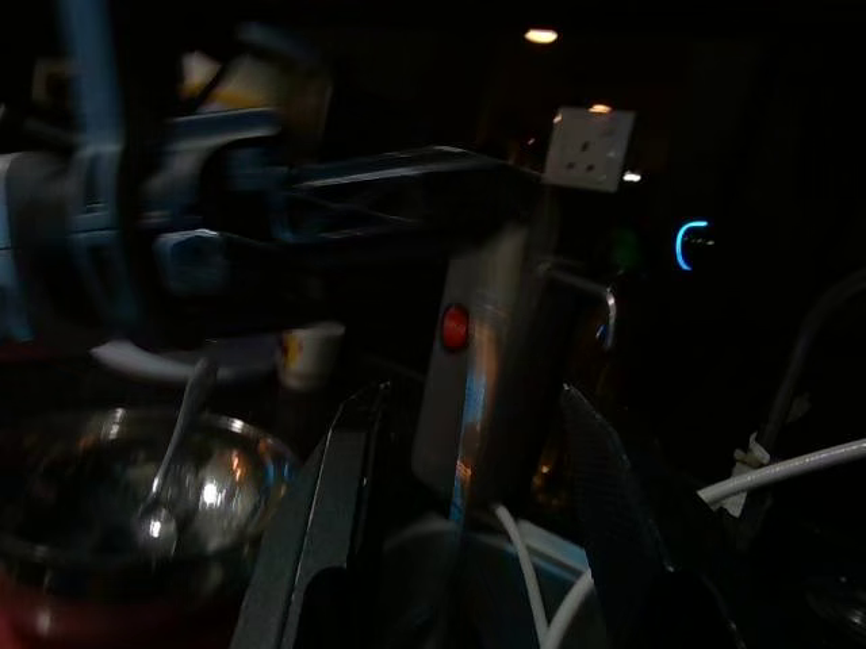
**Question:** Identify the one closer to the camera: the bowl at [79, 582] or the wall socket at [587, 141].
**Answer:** the bowl

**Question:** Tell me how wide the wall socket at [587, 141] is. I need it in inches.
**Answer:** about 3.1 in

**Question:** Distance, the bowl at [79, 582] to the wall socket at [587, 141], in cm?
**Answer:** about 54.5 cm

